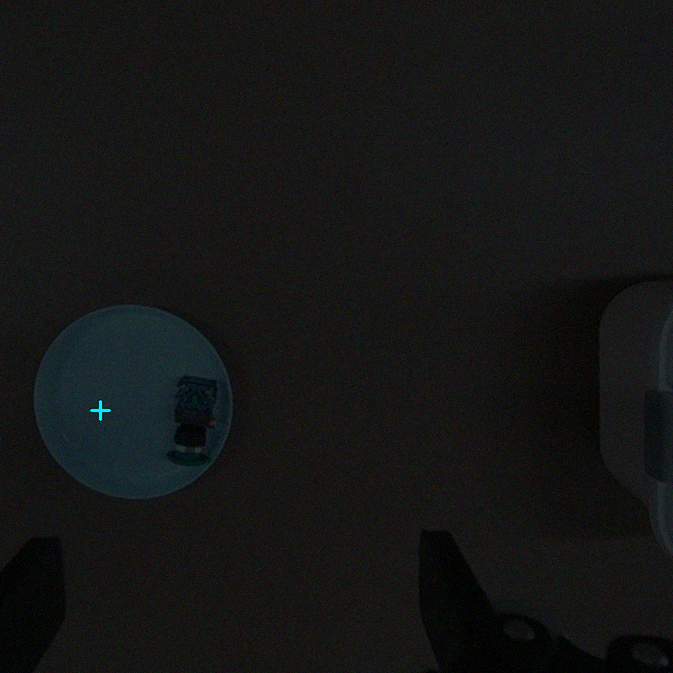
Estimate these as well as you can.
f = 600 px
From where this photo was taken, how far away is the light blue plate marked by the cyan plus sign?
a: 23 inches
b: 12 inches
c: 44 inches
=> a
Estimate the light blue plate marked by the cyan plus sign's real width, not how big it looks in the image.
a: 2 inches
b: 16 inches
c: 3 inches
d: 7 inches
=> d
